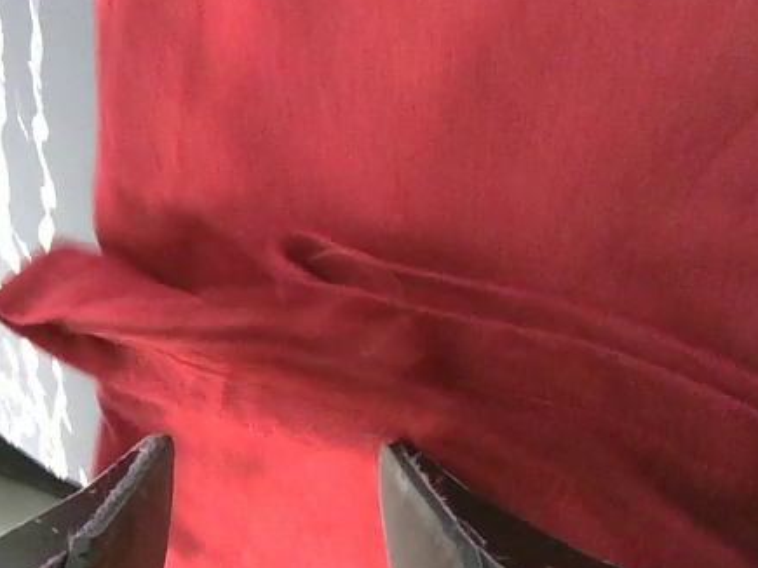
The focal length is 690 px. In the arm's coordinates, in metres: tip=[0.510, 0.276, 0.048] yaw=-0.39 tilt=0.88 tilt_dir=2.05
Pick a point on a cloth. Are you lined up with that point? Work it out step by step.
Cloth: at (481, 197)
Where the gripper would land if it went straight down: (318, 427)
Gap right in the image ≈ 0.033 m
Gap up in the image ≈ 0.055 m
Image right, in the arm's axes = (cos(yaw), sin(yaw)) = (cos(-0.39), sin(-0.39)) = (0.925, -0.380)
Image up, in the arm's axes = (-sin(yaw), cos(yaw)) = (0.380, 0.925)
Move = gap right × image right + gap up × image up = 0.033 × (0.925, -0.380) + 0.055 × (0.380, 0.925) = (0.051, 0.038) m
Target = tip + move = (0.510, 0.276) + (0.051, 0.038) = (0.561, 0.314) m
Distance to move = √(0.051² + 0.038²) = 0.064 m
Lined up (within 0.02 m)? 0.064 ≥ 0.02, so no
